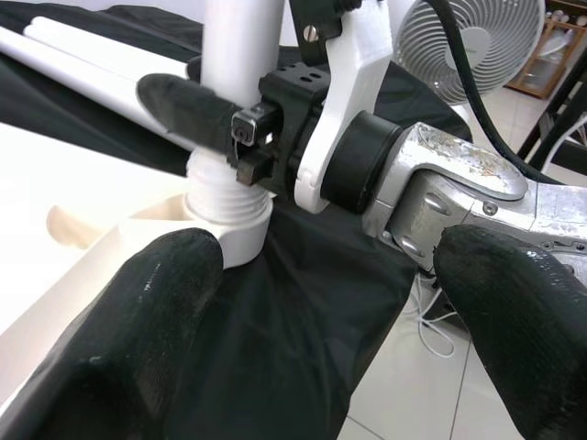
What's the camera's distance to the point at <546, 297>? Answer in a sentence.
The point at <546, 297> appears at a camera distance of 2.5 in.
In terms of distance to the camera, which is greater: the point at <372, 120> or the point at <351, 322>? Answer in a sentence.
Comparing the point at <372, 120> with the point at <351, 322>, the object at greater depth is the point at <351, 322>.
Distance of the point at <304, 329> relative to the point at <372, 120>? Answer in a sentence.
The distance from the point at <372, 120> to the point at <304, 329> is 5.0 in.
the camera and the point at <560, 407> less than 5.8 in apart? Yes or no?
Yes.
closer one? the point at <361, 149> / the point at <304, 329>
Answer in a sentence.
Looking at the point at <361, 149> and the point at <304, 329>, the camera sits closer to the point at <361, 149>.
I'd like to know the distance between the point at <374, 266> and the point at <361, 149>. Answer in a sentence.
Taking depth into account, the point at <374, 266> and the point at <361, 149> are 5.5 in apart.
How far are the point at <351, 322> and the point at <546, 297> from each other? Answer in a sentence.
The estimated distance from the point at <546, 297> to the point at <351, 322> is 6.8 in.
What's the camera's distance to the point at <374, 266>? Answer in a sentence.
Looking through the camera, the point at <374, 266> is about 10.9 in away.
